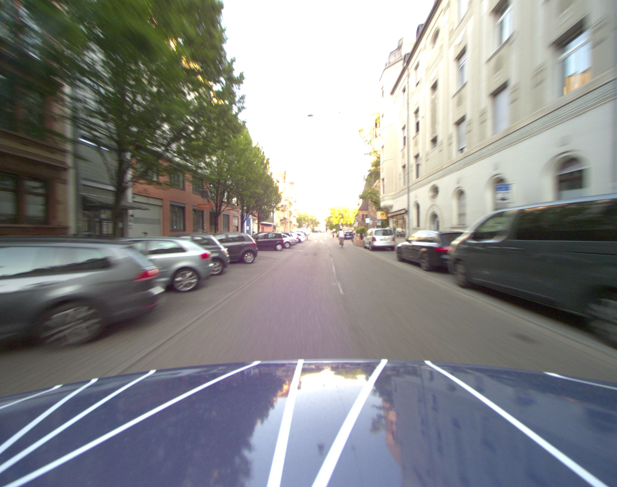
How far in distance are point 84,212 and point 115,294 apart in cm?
1595

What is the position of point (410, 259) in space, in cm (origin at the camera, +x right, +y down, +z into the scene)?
(432, 68, 1066)

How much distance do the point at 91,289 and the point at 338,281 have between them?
6.23 m

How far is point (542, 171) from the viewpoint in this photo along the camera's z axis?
28.1 feet

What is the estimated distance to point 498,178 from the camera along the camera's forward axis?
10693 millimetres

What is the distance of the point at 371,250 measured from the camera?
17928 millimetres

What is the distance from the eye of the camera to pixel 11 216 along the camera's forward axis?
11674mm

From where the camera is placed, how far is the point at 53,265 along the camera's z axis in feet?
10.5

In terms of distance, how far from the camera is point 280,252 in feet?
65.8

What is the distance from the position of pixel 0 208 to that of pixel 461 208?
23834mm

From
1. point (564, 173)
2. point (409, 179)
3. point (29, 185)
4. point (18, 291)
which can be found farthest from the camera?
point (409, 179)

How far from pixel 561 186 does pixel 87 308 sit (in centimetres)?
1261

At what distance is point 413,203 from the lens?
2046 centimetres

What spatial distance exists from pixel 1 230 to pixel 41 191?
2739mm

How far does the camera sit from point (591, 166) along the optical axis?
6.99 meters

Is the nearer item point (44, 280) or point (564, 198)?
point (44, 280)

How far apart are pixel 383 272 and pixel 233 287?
5.51 m

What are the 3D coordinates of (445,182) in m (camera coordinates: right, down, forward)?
(8.30, -3.72, 15.16)

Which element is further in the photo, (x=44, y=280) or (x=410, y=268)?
(x=410, y=268)

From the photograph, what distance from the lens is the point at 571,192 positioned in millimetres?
8884

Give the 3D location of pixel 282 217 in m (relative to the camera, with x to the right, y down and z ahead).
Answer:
(-7.85, -7.69, 73.05)

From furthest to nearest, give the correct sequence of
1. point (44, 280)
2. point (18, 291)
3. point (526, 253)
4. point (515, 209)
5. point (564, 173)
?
point (515, 209) > point (564, 173) > point (526, 253) > point (44, 280) > point (18, 291)

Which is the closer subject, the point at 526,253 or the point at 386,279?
the point at 526,253
